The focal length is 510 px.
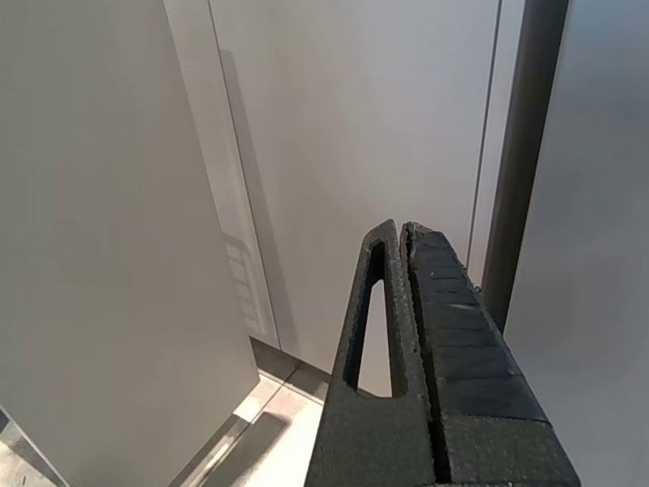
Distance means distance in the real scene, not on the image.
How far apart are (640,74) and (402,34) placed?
20.8cm

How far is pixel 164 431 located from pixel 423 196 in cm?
47.1

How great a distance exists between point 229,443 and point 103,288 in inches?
17.79

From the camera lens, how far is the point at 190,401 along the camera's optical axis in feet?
2.375

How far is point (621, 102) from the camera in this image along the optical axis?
31.8cm

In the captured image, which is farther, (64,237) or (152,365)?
(152,365)

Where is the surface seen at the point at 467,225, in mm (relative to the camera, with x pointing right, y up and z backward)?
(150, 19, -523)

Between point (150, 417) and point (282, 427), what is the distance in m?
0.286

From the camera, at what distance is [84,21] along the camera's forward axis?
0.443 metres

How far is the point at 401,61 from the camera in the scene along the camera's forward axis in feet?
1.520

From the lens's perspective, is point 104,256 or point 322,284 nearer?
point 104,256

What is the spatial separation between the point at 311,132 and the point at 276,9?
12.8 cm

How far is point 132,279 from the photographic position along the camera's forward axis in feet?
1.859

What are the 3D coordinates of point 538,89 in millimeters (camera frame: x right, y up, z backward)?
(174, 125, -403)

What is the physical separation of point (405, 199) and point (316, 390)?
516mm

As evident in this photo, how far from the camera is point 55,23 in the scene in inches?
16.72

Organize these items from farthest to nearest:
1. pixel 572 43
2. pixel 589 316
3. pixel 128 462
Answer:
pixel 128 462 → pixel 589 316 → pixel 572 43

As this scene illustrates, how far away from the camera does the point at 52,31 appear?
1.392 ft

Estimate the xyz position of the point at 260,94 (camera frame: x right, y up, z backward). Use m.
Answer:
(-0.071, 0.169, -0.590)

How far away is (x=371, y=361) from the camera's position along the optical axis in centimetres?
76.1

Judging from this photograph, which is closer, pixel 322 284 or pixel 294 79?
pixel 294 79

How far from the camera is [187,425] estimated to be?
0.736 metres

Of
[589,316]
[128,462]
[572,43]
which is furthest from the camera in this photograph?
[128,462]
